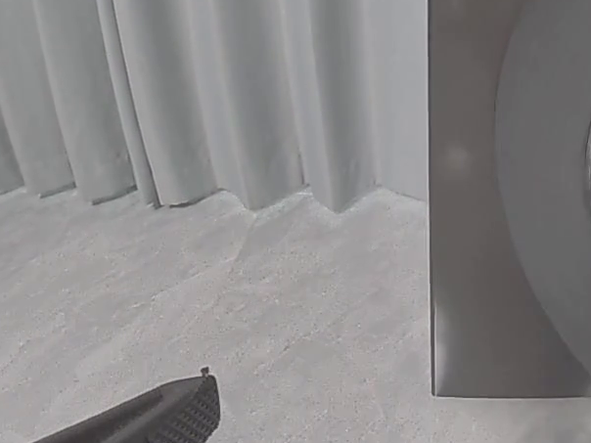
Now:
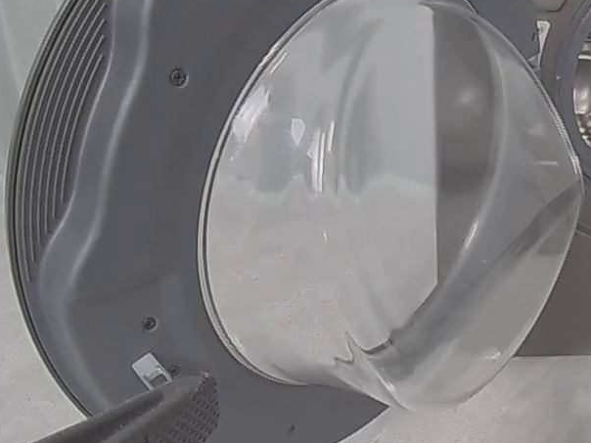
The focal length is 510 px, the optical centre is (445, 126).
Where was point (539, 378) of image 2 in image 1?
[541, 423]
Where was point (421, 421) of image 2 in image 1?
out of view
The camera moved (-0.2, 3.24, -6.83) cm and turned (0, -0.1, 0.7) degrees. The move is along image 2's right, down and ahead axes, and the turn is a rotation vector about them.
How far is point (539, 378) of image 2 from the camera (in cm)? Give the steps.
In image 1: (541, 423)
Lens distortion: too large to triangulate
Depth ≈ 72.3 cm
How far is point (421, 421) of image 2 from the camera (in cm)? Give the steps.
In image 1: out of view, so can't triangulate
Depth ≈ 66.1 cm
